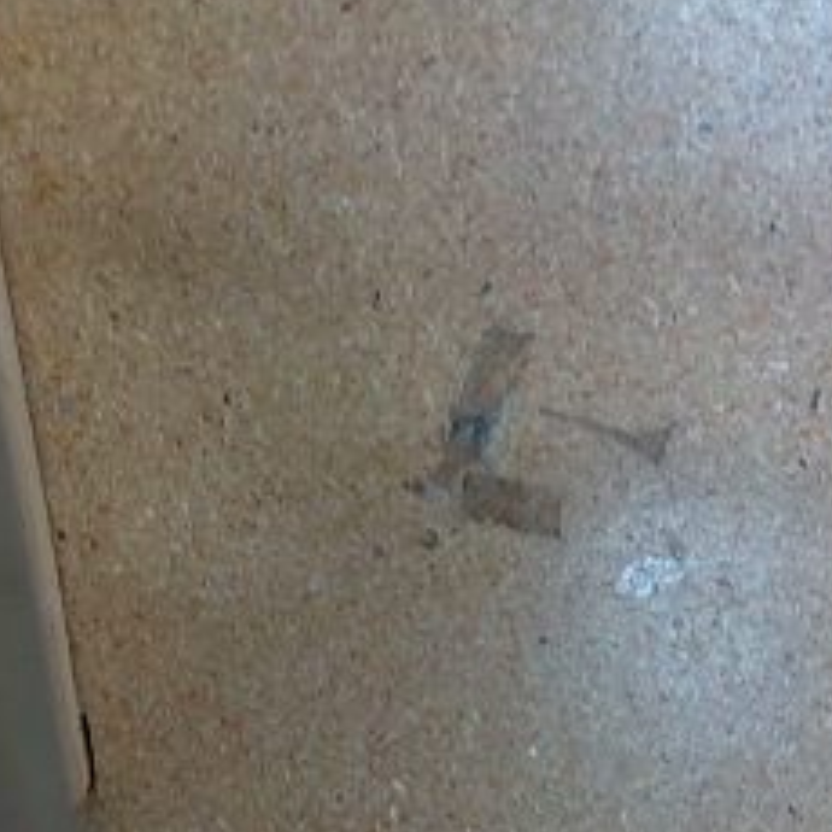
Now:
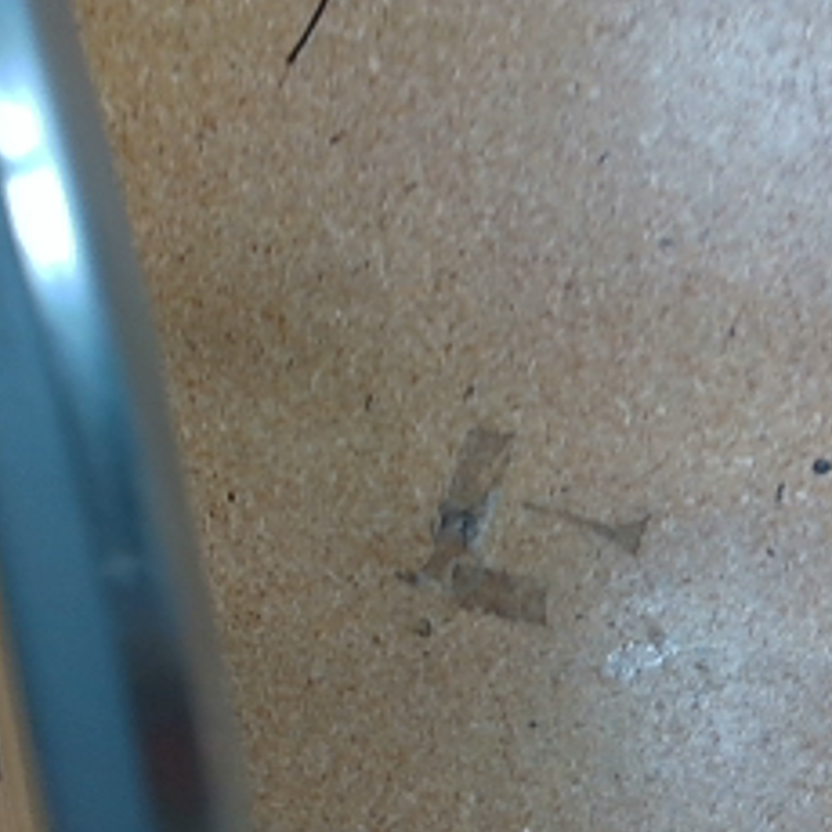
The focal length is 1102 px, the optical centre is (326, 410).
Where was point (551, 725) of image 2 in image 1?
[562, 641]
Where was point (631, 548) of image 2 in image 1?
[654, 457]
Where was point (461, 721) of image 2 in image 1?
[466, 637]
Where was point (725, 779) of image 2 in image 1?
[744, 699]
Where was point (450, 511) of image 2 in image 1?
[461, 417]
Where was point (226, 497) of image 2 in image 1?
[220, 399]
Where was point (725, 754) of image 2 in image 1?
[744, 673]
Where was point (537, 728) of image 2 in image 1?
[547, 645]
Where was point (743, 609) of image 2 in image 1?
[770, 522]
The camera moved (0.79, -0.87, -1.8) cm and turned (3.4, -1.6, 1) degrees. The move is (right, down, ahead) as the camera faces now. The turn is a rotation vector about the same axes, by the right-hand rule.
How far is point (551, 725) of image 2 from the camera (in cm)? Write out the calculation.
In image 1: (562, 641)
Lens distortion: small
Without the rotation = (562, 641) rotated by (-3.4, 1.6, -1) degrees = (603, 707)
Shift in x = 603 - 551 = 52 px
Pixels from centre = 603 - 326 = 277 px
Depth = (focal length * move right - pixels from centre * move ahead) / shift = (1102 * 0.79 - 277 * (-1.8)) / 52 = (870.58 - (-498.6)) / 52 = 1369.18 / 52 = 26.3 cm
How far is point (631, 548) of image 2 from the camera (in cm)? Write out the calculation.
In image 1: (654, 457)
Lens distortion: small
Without the rotation = (654, 457) rotated by (-3.4, 1.6, -1) degrees = (691, 517)
Shift in x = 691 - 631 = 60 px
Pixels from centre = 691 - 326 = 365 px
Depth = (focal length * move right - pixels from centre * move ahead) / shift = (1102 * 0.79 - 365 * (-1.8)) / 60 = (870.58 - (-657)) / 60 = 1527.58 / 60 = 25.5 cm
